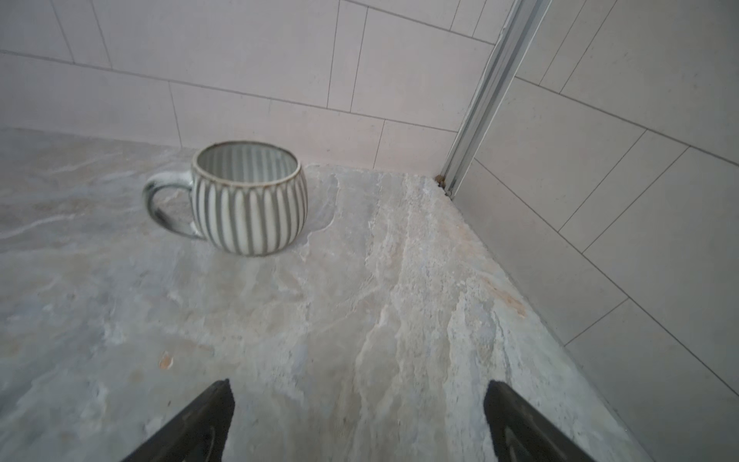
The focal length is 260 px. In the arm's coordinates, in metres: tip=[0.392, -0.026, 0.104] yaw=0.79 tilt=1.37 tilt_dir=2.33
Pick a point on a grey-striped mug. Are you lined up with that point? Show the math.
Grey-striped mug: at (247, 164)
Spot straight below the gripper: below the picture
Error right in the picture ≈ -0.104 m
Error up in the picture ≈ 0.210 m
Picture right, in the arm's axes = (cos(yaw), sin(yaw)) = (cos(0.79), sin(0.79)) = (0.704, 0.710)
Picture up, in the arm's axes = (-sin(yaw), cos(yaw)) = (-0.710, 0.704)
Move = error right × picture right + error up × picture up = -0.104 × (0.704, 0.710) + 0.210 × (-0.710, 0.704) = (-0.222, 0.074) m
New position = tip + move = (0.392, -0.026) + (-0.222, 0.074) = (0.170, 0.048) m
Distance to move = √((-0.222)² + 0.074²) = 0.234 m
Lined up (within 0.02 m)? 0.234 ≥ 0.02, so no
